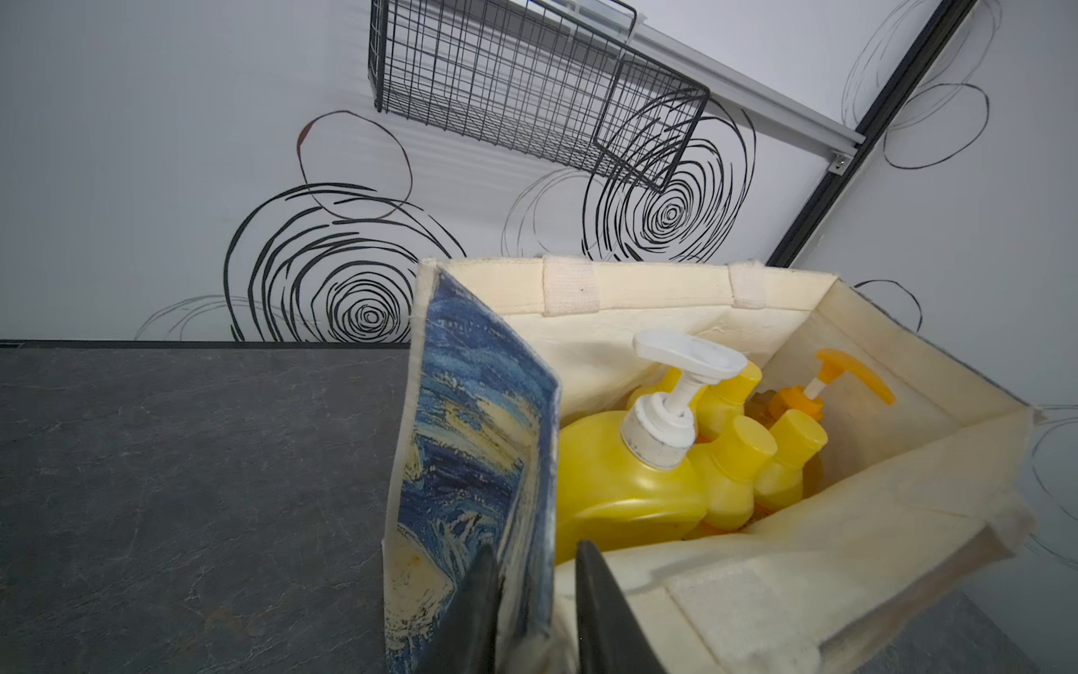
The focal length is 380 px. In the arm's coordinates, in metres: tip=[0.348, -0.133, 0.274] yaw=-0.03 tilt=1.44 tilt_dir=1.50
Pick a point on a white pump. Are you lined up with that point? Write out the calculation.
White pump: at (660, 424)
Going straight down, the gripper lands at: (535, 554)
Gap right in the picture ≈ 0.074 m
Gap up in the picture ≈ 0.085 m
Picture right, in the arm's axes = (cos(yaw), sin(yaw)) = (cos(-0.03), sin(-0.03)) = (1.000, -0.030)
Picture up, in the arm's axes = (-sin(yaw), cos(yaw)) = (0.030, 1.000)
Move = gap right × picture right + gap up × picture up = 0.074 × (1.000, -0.030) + 0.085 × (0.030, 1.000) = (0.077, 0.083) m
Target = tip + move = (0.348, -0.133) + (0.077, 0.083) = (0.425, -0.050) m
Distance to move = √(0.077² + 0.083²) = 0.113 m
Lined up (within 0.02 m)? 0.113 ≥ 0.02, so no
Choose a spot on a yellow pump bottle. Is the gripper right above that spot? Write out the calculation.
Yellow pump bottle: at (630, 492)
Going straight down, the gripper lands at: (535, 554)
Gap right in the picture ≈ 0.070 m
Gap up in the picture ≈ 0.068 m
Picture right, in the arm's axes = (cos(yaw), sin(yaw)) = (cos(-0.03), sin(-0.03)) = (1.000, -0.030)
Picture up, in the arm's axes = (-sin(yaw), cos(yaw)) = (0.030, 1.000)
Move = gap right × picture right + gap up × picture up = 0.070 × (1.000, -0.030) + 0.068 × (0.030, 1.000) = (0.072, 0.066) m
Target = tip + move = (0.348, -0.133) + (0.072, 0.066) = (0.420, -0.067) m
Distance to move = √(0.072² + 0.066²) = 0.098 m
Lined up (within 0.02 m)? 0.098 ≥ 0.02, so no
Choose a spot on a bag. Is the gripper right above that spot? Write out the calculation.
Bag: at (791, 595)
Going straight down, the gripper lands at: (535, 554)
Gap right in the picture ≈ 0.102 m
Gap up in the picture ≈ 0.011 m, ignoring height (the point only appears below the landing spot because of the viewpoint)
Picture right, in the arm's axes = (cos(yaw), sin(yaw)) = (cos(-0.03), sin(-0.03)) = (1.000, -0.030)
Picture up, in the arm's axes = (-sin(yaw), cos(yaw)) = (0.030, 1.000)
Move = gap right × picture right + gap up × picture up = 0.102 × (1.000, -0.030) + 0.011 × (0.030, 1.000) = (0.102, 0.008) m
Target = tip + move = (0.348, -0.133) + (0.102, 0.008) = (0.450, -0.125) m
Distance to move = √(0.102² + 0.008²) = 0.102 m
Lined up (within 0.02 m)? 0.102 ≥ 0.02, so no
